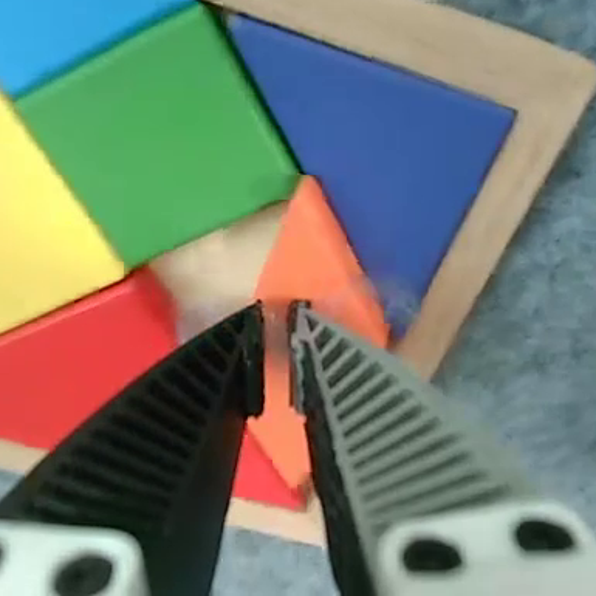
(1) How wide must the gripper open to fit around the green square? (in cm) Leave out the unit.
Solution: 3.5
